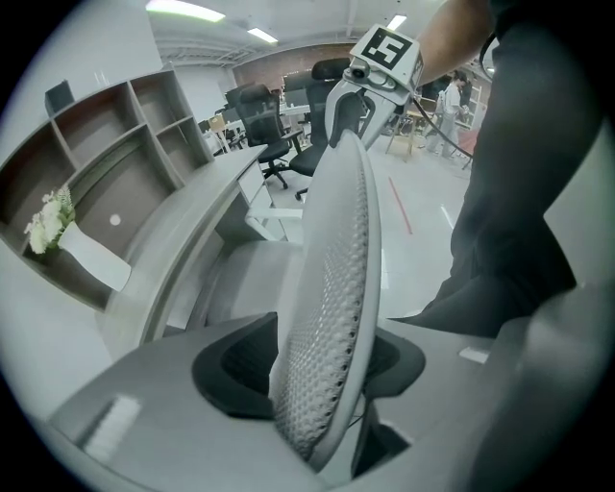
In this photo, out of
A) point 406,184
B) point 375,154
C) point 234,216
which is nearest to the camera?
point 234,216

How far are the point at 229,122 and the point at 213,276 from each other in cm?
301.7

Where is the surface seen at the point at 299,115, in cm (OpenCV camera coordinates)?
(-15.8, -264.3, 237.3)

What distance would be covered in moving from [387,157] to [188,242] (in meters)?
2.68

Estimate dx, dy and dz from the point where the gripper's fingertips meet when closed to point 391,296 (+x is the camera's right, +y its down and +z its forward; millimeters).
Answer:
(539, 282, 721)

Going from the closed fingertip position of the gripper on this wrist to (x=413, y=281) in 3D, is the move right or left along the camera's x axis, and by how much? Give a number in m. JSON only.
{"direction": "right", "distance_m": 0.728}

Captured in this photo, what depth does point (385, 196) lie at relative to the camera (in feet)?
4.51

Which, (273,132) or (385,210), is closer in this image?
(385,210)

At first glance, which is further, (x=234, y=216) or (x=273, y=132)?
(x=273, y=132)

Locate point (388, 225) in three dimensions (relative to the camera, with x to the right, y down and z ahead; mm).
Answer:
(708, -170, 1152)

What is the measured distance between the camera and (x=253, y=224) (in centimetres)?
72.9

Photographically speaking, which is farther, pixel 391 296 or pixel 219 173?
pixel 391 296

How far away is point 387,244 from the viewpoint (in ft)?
3.44

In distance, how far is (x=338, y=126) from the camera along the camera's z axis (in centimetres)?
18.6

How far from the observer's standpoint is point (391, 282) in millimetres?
882

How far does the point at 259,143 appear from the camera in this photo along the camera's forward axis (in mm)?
1553

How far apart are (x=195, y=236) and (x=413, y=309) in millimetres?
1163

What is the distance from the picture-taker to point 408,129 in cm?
236.8

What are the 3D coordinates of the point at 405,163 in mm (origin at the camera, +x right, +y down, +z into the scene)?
(1502, -1234, 1776)

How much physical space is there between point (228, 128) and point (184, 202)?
2.91 meters

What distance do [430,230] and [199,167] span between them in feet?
5.96

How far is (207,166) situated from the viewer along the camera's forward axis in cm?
64.6

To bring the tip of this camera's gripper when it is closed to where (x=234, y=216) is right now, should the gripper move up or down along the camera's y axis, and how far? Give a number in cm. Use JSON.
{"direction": "up", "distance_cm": 20.2}

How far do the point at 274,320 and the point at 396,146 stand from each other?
10.906ft

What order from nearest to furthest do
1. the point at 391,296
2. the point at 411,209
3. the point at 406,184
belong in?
1. the point at 391,296
2. the point at 411,209
3. the point at 406,184

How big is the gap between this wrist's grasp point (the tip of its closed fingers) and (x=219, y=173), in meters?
0.68

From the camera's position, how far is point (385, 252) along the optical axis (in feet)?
3.33
